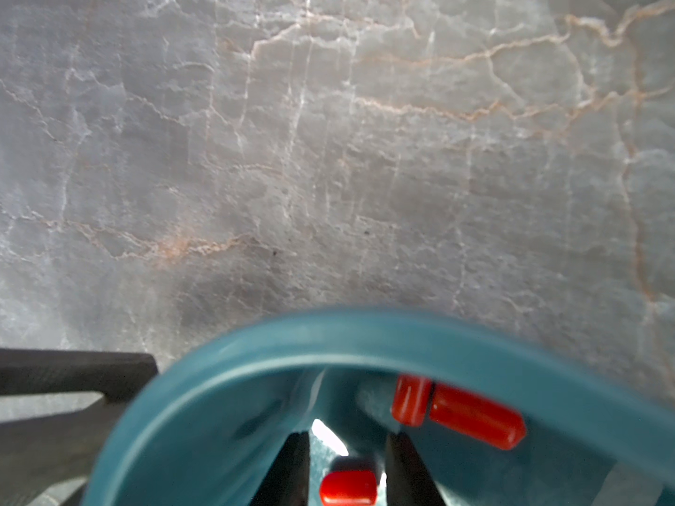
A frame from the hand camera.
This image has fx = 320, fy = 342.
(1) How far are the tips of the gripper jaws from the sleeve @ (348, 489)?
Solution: Close to 1.7 centimeters.
